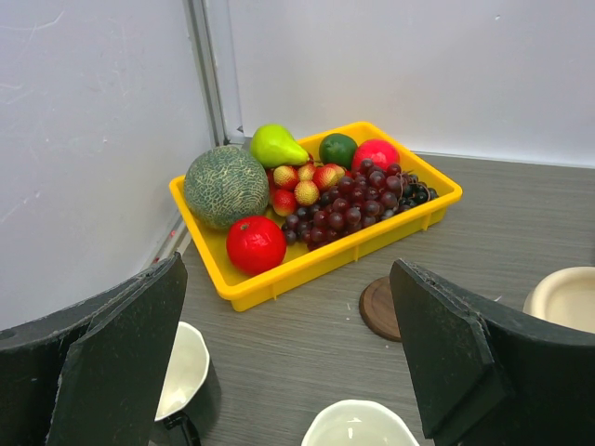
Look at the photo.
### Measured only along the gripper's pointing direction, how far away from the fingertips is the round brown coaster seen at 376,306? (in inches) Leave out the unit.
4.9

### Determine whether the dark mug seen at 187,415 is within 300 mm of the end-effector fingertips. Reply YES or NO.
YES.

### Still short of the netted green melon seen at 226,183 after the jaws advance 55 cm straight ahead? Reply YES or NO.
NO.

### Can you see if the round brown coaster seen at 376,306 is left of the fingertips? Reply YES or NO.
NO.

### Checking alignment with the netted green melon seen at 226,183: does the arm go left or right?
left

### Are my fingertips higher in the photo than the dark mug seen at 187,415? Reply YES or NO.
YES.

